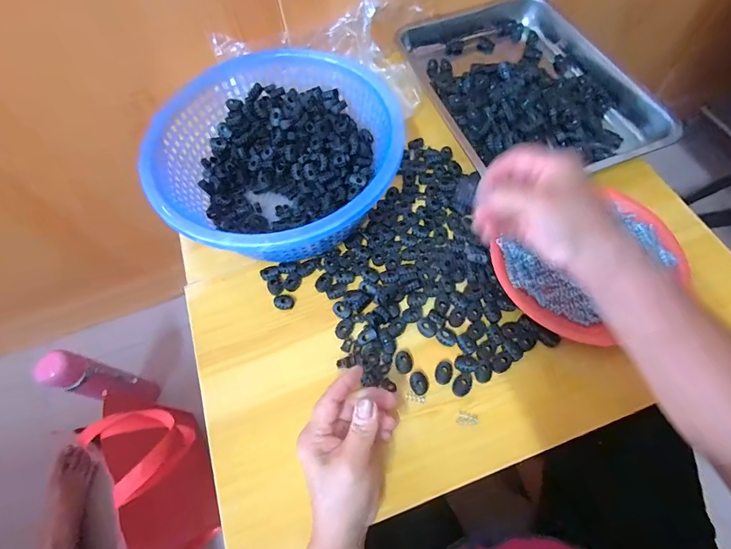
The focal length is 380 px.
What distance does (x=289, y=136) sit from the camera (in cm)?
49.2

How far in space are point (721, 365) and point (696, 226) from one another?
0.278 meters

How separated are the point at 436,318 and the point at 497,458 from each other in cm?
14.3

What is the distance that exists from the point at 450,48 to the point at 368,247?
39.2 cm

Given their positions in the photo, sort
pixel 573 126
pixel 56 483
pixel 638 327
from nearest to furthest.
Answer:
pixel 638 327 < pixel 573 126 < pixel 56 483

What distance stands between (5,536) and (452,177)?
5.443 feet

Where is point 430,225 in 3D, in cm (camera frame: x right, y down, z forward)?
(7.9, -6.0, 46.3)

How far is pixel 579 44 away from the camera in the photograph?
587 mm

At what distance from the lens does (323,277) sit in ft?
1.438

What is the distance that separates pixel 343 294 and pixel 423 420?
6.08 inches

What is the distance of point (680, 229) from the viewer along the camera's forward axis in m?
0.475

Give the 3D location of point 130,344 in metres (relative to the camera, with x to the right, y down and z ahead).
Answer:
(-0.660, 0.197, 1.072)

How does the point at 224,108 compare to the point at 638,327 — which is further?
the point at 224,108

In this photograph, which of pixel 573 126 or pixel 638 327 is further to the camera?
pixel 573 126

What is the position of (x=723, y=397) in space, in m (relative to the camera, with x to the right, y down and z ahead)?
(0.248, 0.085, 0.264)

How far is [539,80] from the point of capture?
52.8 cm

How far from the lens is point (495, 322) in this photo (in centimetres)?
40.6

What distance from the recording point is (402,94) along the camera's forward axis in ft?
1.805

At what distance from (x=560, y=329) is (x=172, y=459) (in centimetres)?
59.4

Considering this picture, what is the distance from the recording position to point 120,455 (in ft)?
1.882

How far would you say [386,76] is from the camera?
0.559 metres

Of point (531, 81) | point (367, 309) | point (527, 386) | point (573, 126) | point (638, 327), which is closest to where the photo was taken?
point (638, 327)

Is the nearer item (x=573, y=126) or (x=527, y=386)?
(x=527, y=386)
